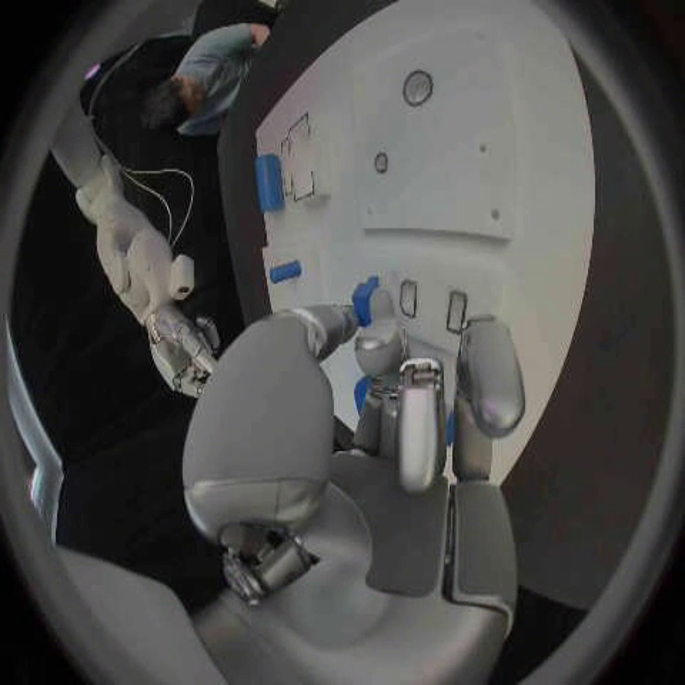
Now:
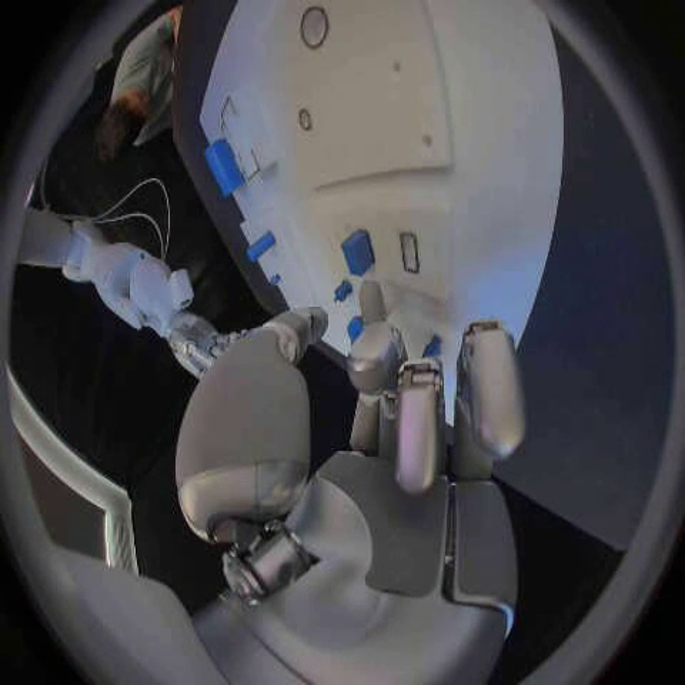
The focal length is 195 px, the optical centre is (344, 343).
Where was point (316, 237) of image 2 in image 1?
[350, 280]
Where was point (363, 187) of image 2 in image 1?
[420, 242]
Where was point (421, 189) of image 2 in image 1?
[477, 255]
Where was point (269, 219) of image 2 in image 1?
[300, 248]
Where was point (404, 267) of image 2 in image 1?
[446, 326]
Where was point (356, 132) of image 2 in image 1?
[431, 188]
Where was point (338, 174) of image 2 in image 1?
[401, 222]
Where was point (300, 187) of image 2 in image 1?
[349, 226]
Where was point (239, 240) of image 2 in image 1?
[251, 266]
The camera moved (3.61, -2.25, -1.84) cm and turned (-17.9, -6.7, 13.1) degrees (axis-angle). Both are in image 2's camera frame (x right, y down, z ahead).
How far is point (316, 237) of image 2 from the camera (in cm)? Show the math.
In image 1: (350, 280)
Lens distortion: too large to triangulate
Estimated depth ~ 18.0 cm
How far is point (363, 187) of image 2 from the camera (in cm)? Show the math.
In image 1: (420, 242)
Lens distortion: too large to triangulate
Estimated depth ~ 11.2 cm
